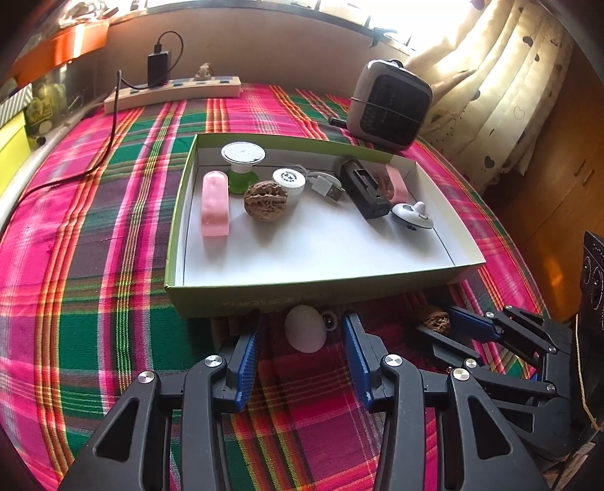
The additional distance from the camera to pixel 467,91, beyond pixel 145,124, is 187 mm.
The additional distance from the camera to pixel 241,238, beyond pixel 121,380, is 70 mm.
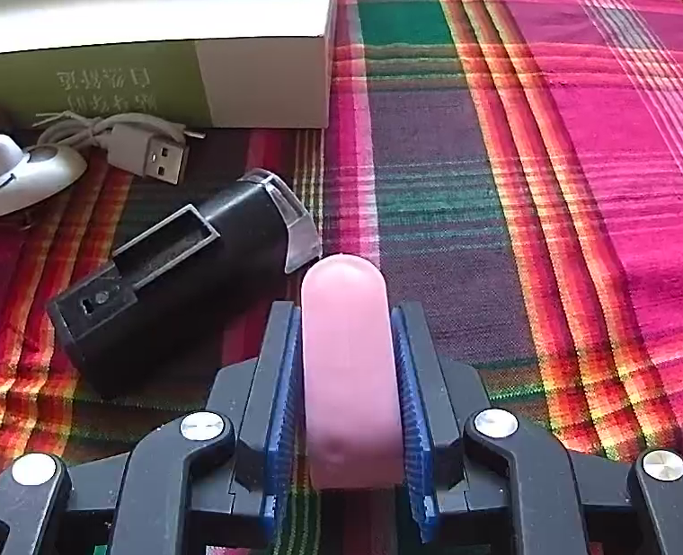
The additional distance from the camera to pixel 219,360, beyond pixel 166,480, is 61 mm.
The additional distance from the camera to pixel 516,57, beyond pixel 173,256, is 74 mm.
